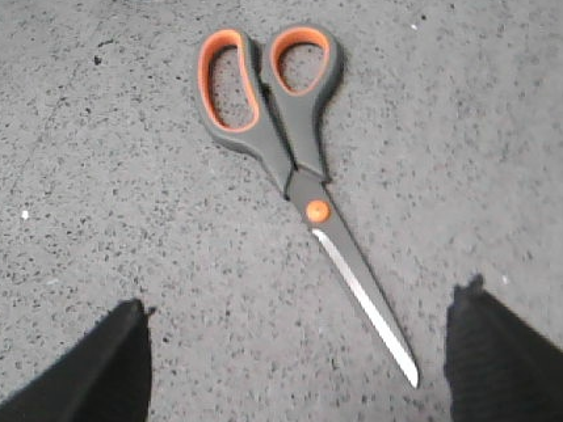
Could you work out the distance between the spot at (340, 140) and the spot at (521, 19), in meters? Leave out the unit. 0.120
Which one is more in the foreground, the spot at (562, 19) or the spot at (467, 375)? spot at (467, 375)
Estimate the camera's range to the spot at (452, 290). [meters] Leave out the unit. 0.265
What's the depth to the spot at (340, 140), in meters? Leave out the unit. 0.308
